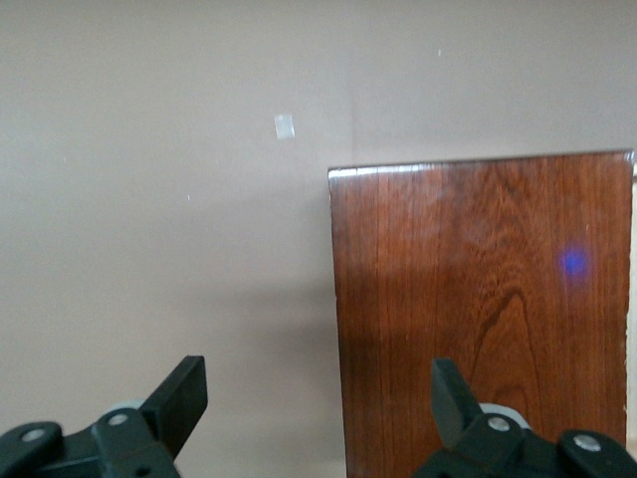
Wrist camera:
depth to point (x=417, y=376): 0.339 m
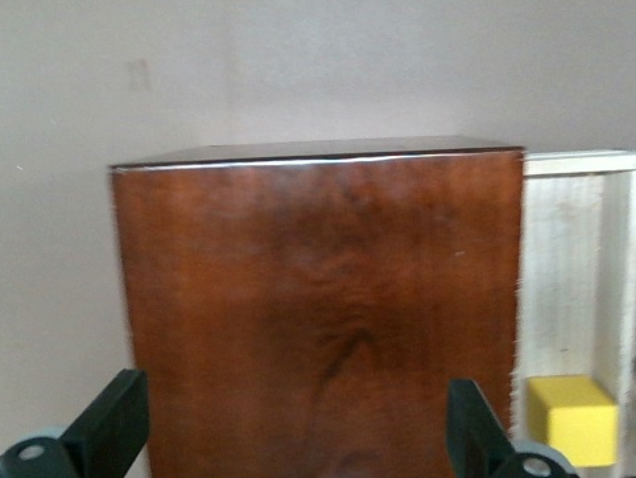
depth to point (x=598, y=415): 0.391 m
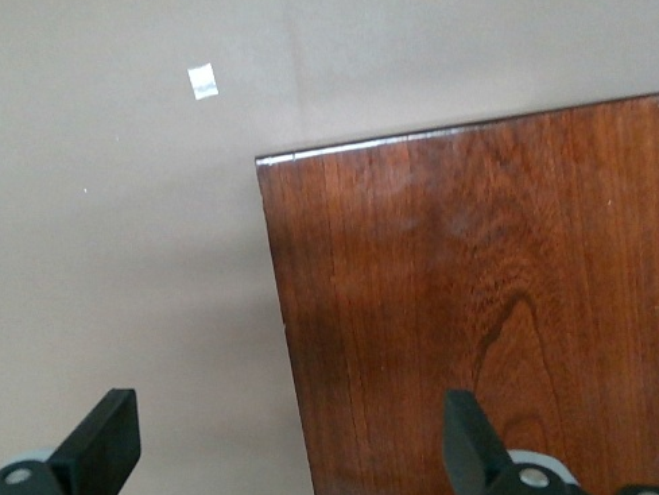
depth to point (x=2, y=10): 0.476 m
